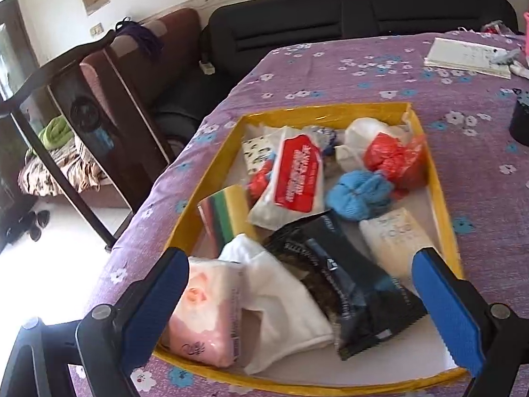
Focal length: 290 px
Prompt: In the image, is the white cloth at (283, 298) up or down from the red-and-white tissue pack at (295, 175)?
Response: down

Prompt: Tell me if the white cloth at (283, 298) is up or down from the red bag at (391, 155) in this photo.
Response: down

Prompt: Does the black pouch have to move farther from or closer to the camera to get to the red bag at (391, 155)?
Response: farther

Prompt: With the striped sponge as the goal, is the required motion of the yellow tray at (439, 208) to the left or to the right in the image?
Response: left

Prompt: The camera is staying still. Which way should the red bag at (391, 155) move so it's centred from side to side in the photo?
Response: left

